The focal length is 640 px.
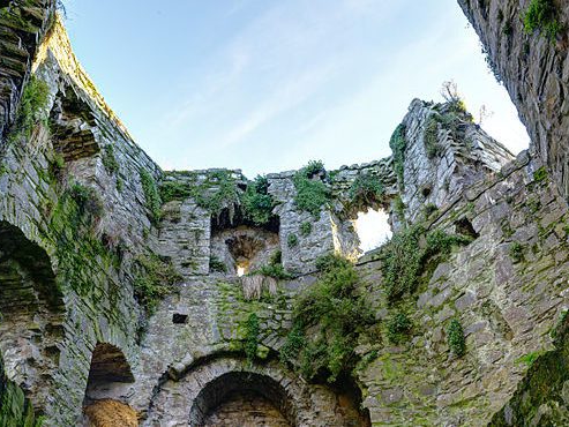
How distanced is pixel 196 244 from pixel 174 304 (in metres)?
1.87

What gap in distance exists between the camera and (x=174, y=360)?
395 inches

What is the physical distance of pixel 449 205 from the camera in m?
9.43

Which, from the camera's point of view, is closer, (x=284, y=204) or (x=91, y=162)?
(x=91, y=162)

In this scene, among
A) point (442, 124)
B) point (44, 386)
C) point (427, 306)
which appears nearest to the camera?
point (44, 386)

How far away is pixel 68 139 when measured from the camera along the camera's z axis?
11.1 metres

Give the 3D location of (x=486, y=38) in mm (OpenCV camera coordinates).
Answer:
(1818, -1573, 5738)

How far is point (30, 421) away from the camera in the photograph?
15.9ft

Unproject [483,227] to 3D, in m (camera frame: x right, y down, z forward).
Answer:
(2.70, 0.20, 8.66)

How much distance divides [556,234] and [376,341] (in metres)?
2.98

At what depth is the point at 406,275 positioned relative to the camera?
9492 mm

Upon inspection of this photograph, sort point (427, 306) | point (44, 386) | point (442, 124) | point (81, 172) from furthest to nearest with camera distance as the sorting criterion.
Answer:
point (442, 124), point (81, 172), point (427, 306), point (44, 386)

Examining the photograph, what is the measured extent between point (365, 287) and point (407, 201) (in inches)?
174

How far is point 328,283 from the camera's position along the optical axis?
10.4 meters

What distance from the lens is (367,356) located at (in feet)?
29.7

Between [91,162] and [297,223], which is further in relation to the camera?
[297,223]

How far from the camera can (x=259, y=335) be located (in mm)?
10450

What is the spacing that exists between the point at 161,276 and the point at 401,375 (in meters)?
4.73

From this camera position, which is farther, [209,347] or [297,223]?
[297,223]

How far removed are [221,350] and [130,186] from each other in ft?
12.7

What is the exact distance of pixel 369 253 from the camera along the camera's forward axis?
1064 cm

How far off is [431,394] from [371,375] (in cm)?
93

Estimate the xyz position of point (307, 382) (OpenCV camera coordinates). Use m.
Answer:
(0.36, 2.61, 9.82)
